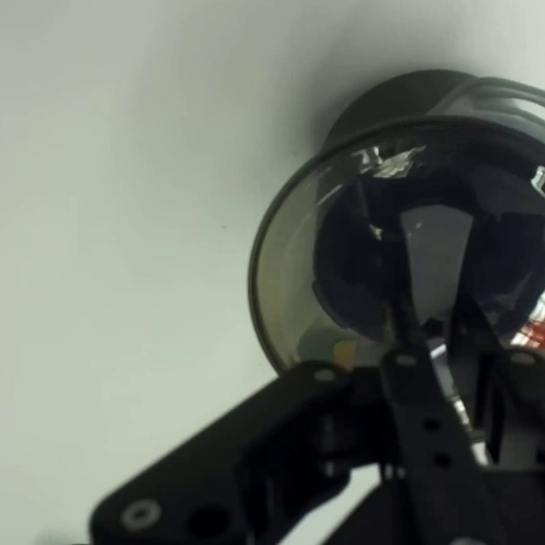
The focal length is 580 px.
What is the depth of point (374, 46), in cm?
27.4
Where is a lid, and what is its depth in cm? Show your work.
Pixel: (446, 184)
Edge pixels: (434, 323), (436, 116)
Span in the image = sqrt((436 - 434)^2 + (323 - 116)^2) = 207 px
Physical span ≈ 5.6 cm
Distance = focal length * physical span / span in the image = 580 * 5.6 / 207 = 15.7 cm
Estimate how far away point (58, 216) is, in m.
0.32
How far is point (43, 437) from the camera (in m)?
0.43
